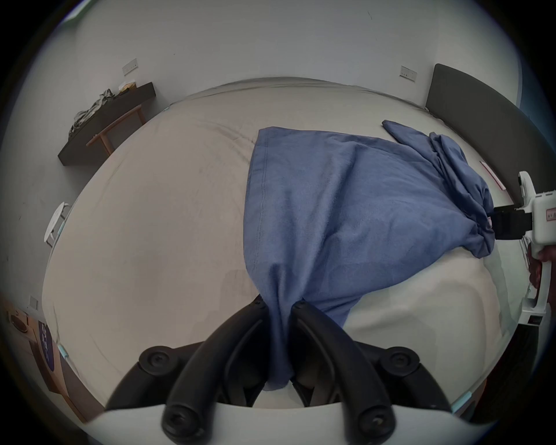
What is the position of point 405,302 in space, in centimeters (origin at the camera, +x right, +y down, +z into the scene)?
(12.1, 7.5, 11.4)

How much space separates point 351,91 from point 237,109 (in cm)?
67.9

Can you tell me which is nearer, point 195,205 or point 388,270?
point 388,270

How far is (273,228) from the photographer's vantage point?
150 mm

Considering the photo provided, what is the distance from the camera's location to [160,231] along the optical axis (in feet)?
0.56

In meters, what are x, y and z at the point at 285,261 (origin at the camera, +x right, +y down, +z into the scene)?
(0.006, 0.030, 0.129)

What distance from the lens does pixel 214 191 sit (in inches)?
8.12

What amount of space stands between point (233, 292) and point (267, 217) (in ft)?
0.25

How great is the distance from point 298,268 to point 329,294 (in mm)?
32

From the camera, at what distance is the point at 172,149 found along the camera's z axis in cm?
30.1

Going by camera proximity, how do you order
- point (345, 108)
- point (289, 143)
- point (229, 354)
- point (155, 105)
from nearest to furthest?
point (229, 354) < point (289, 143) < point (345, 108) < point (155, 105)

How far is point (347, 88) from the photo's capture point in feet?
2.31

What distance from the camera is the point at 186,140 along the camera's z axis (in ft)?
1.04

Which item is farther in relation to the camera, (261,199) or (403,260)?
(261,199)

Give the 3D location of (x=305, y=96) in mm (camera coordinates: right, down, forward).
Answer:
(102, -485, 505)

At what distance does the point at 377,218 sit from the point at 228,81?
1.32m

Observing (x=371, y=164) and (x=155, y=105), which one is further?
(x=155, y=105)

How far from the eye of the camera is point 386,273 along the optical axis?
12.3 cm

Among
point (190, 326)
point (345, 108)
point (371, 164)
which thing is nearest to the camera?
point (190, 326)

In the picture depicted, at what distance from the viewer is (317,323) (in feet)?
0.24

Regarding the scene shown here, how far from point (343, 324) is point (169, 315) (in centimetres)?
15.6

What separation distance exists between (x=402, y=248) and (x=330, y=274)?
0.08 metres

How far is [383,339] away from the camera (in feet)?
0.33
